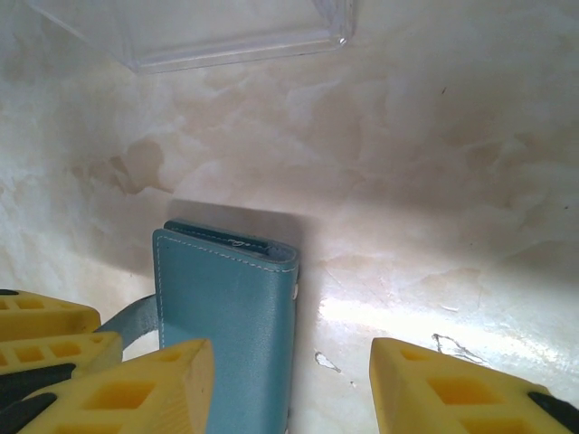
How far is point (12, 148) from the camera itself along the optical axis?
23.1 centimetres

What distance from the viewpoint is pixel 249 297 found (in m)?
0.137

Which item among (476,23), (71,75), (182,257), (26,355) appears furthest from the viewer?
(71,75)

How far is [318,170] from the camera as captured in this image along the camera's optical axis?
0.135 m

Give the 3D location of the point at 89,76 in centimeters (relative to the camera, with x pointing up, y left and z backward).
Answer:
(7.5, 10.4, -18.2)

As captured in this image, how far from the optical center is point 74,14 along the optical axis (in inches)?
6.99

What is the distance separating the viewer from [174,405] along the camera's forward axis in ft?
0.216

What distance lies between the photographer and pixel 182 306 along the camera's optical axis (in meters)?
0.161

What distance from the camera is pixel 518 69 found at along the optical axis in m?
0.099

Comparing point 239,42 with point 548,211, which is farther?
point 239,42

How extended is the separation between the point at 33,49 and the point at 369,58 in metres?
0.194

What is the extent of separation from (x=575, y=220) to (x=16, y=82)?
0.284m

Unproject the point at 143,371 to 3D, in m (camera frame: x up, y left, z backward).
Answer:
(-0.031, 0.030, -0.072)

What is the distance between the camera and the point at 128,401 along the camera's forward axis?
0.072 meters

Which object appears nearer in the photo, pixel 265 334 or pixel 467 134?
pixel 467 134

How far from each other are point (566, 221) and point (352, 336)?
0.273 ft

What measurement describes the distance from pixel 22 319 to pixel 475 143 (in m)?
0.183

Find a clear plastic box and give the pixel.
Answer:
(235, 41)
